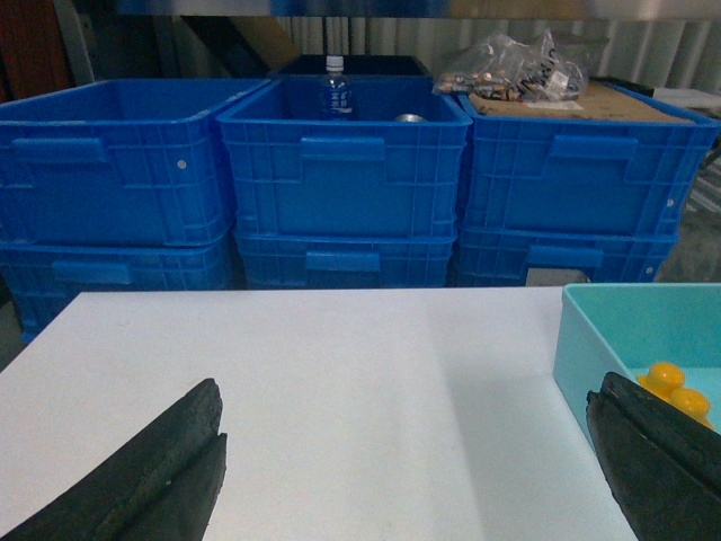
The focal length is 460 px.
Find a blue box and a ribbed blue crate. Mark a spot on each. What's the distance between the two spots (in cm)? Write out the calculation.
Blue box: at (594, 177), depth ≈ 61.2 cm
Ribbed blue crate: at (374, 175), depth ≈ 58.1 cm
Offset in the image plane ≈ 29.5 cm
Depth offset = 61.2 - 58.1 = 3.1 cm
Straight-line distance = sqrt(offset in the image plane^2 + depth offset^2) = sqrt(29.5^2 + 3.1^2) = 29.7 cm
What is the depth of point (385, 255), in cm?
64.0
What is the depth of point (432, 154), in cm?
56.9
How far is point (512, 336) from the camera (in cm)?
52.5
